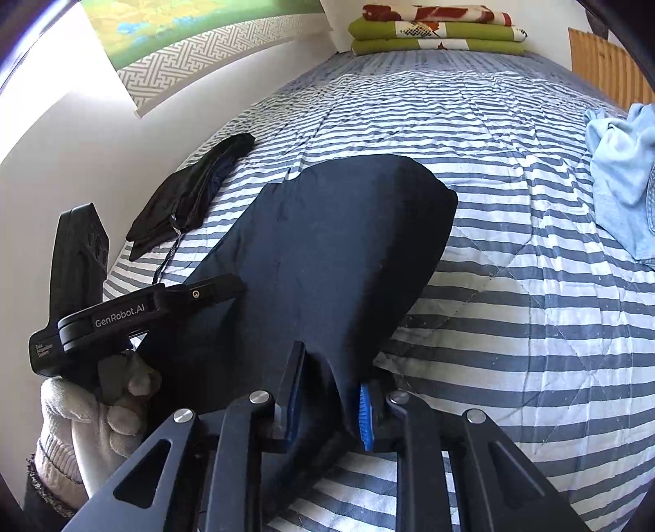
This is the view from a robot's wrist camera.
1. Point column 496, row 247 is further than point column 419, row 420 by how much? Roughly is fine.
3 inches behind.
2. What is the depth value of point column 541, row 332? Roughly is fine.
Its depth is about 4 inches.
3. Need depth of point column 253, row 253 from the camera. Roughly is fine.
Maybe 8 inches.
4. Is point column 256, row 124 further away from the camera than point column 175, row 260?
yes
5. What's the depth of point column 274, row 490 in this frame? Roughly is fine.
Maybe 4 inches.
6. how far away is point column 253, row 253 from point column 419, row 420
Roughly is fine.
Roughly 7 inches.
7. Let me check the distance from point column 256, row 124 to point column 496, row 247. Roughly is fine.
roughly 24 inches
